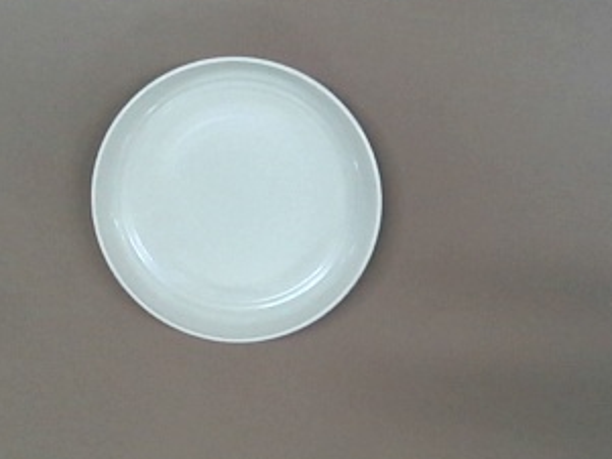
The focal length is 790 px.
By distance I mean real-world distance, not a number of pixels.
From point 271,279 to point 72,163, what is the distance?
0.538 ft

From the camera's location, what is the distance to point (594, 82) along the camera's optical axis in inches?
21.37

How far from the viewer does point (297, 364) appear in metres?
0.587

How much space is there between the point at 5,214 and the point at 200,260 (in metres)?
0.146

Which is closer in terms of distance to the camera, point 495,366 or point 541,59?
point 541,59

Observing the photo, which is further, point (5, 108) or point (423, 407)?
point (423, 407)

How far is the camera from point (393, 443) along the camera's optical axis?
23.65 inches

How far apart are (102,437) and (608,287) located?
15.58 inches

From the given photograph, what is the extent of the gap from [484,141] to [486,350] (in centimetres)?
15.5

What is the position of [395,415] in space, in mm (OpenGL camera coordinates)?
(67, -141, -596)

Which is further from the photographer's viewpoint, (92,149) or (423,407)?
(423,407)

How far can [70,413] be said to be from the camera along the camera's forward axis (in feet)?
1.960

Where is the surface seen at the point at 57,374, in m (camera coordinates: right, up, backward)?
(-0.188, -0.110, -0.591)

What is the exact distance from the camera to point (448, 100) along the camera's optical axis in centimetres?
54.6

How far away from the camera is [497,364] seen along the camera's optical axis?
58.6cm

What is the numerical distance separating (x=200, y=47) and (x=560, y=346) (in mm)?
338

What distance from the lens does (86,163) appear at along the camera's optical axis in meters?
0.556

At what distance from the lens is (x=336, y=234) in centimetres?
55.6

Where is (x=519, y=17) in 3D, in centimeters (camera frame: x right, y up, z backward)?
(14.4, 14.3, -53.4)

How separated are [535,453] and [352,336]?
170mm

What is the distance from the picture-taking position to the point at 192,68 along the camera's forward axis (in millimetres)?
518
